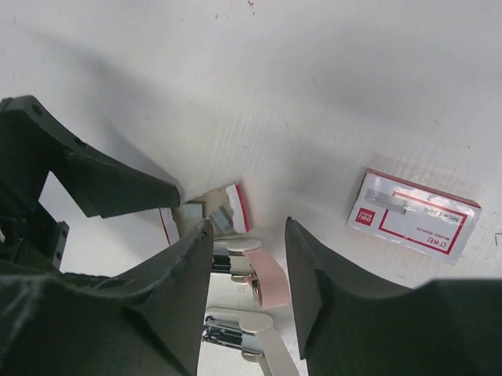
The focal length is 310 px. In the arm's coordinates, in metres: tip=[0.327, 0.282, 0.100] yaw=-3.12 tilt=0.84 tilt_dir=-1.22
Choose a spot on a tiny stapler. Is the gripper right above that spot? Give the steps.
Tiny stapler: at (248, 332)
Where the gripper would land: (288, 203)
Error right in the image ≈ -0.028 m
Error up in the image ≈ -0.100 m
Image right, in the arm's axes = (cos(yaw), sin(yaw)) = (cos(-3.12), sin(-3.12)) = (-1.000, -0.022)
Image up, in the arm's axes = (-sin(yaw), cos(yaw)) = (0.022, -1.000)
Move = error right · image right + error up · image up = -0.028 · (-1.000, -0.022) + (-0.100) · (0.022, -1.000) = (0.026, 0.101) m
New position = tip + move = (0.327, 0.282) + (0.026, 0.101) = (0.353, 0.383) m
Distance to move = √(0.026² + 0.101²) = 0.104 m
Lined up (within 0.02 m)? 0.104 ≥ 0.02, so no
